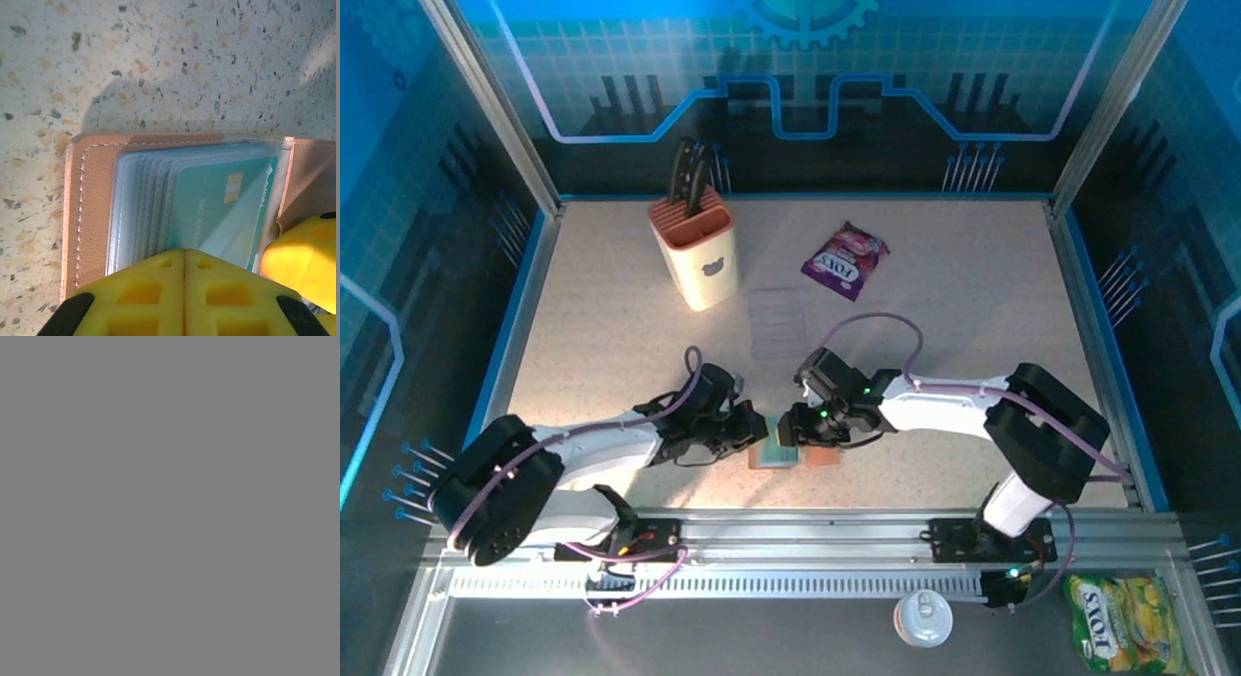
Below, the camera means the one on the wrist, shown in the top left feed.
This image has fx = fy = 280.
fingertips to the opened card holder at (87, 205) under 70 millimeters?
yes
